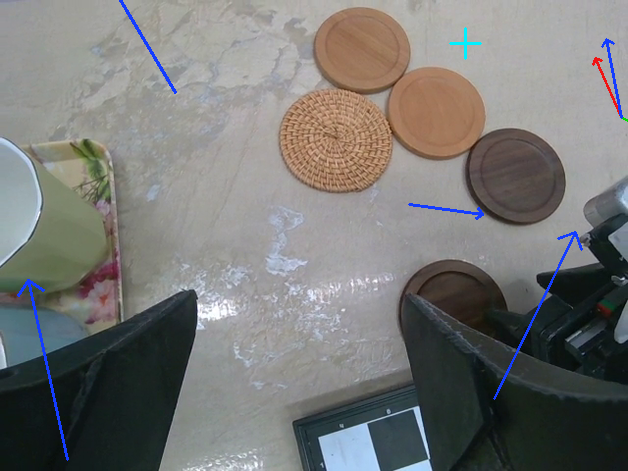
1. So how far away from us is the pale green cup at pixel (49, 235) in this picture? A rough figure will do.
209 mm
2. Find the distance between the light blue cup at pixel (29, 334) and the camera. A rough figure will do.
208 mm
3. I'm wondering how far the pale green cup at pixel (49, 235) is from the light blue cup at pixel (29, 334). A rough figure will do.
55 mm
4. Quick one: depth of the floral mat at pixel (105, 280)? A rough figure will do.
299 mm
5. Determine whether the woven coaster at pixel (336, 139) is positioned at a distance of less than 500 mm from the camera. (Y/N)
Y
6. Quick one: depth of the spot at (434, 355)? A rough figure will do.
109 mm
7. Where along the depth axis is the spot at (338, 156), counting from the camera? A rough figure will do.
331 mm
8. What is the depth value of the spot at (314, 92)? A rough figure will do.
344 mm
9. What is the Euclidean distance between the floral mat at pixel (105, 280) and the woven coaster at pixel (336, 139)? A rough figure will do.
221 mm
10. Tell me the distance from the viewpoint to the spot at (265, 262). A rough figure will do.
314 mm
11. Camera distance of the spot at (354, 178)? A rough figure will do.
329 mm
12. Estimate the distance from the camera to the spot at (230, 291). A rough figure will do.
307 mm
